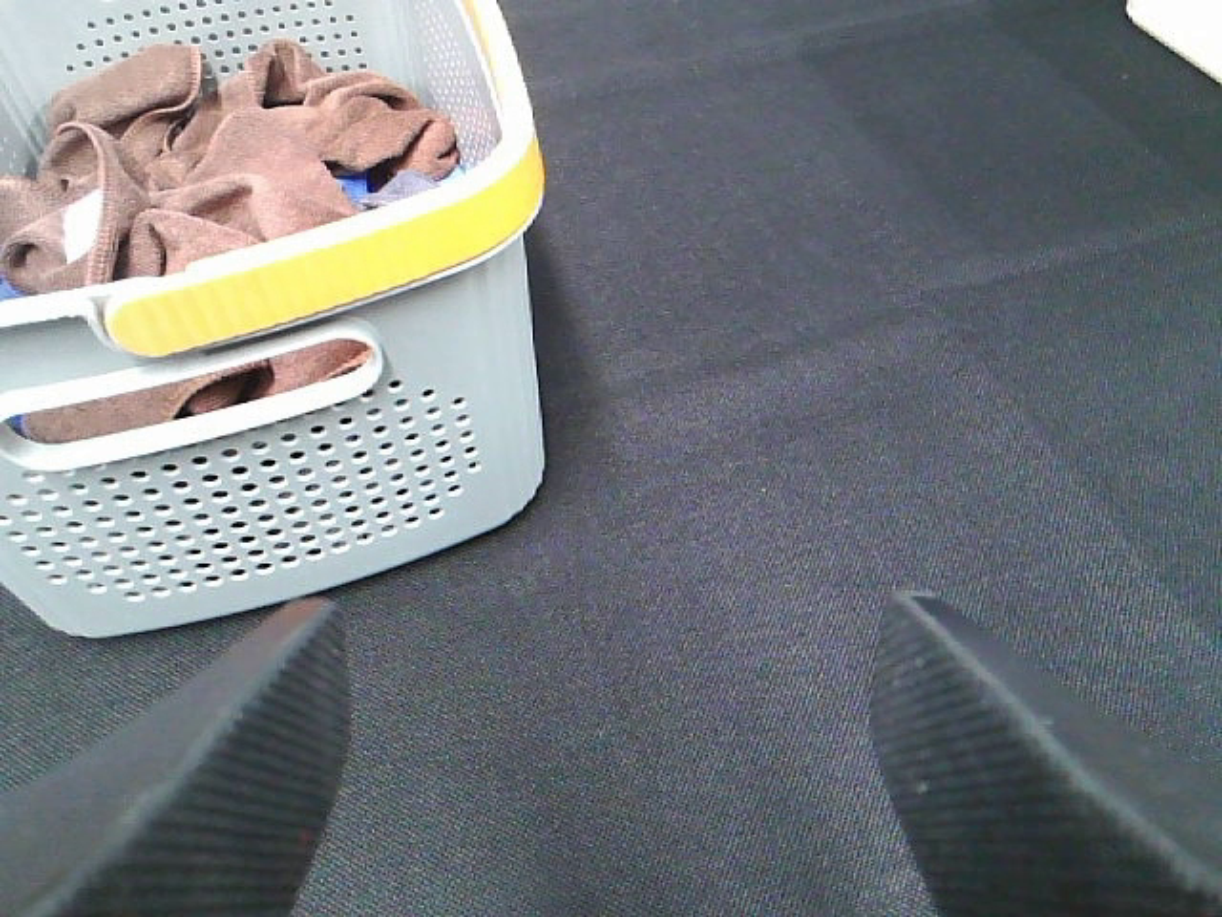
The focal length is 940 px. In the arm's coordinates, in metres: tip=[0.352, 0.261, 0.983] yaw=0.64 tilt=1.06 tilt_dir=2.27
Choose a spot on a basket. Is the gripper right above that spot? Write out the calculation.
Basket: at (325, 499)
Going straight down, the gripper lands: below the image
Error right in the image ≈ -0.121 m
Error up in the image ≈ 0.154 m
Image right, in the arm's axes = (cos(yaw), sin(yaw)) = (cos(0.64), sin(0.64)) = (0.802, 0.597)
Image up, in the arm's axes = (-sin(yaw), cos(yaw)) = (-0.597, 0.802)
Move = error right × image right + error up × image up = -0.121 × (0.802, 0.597) + 0.154 × (-0.597, 0.802) = (-0.189, 0.051) m
New position = tip + move = (0.352, 0.261) + (-0.189, 0.051) = (0.163, 0.312) m
Distance to move = √((-0.189)² + 0.051²) = 0.196 m
Lined up (within 0.02 m)? 0.196 ≥ 0.02, so no
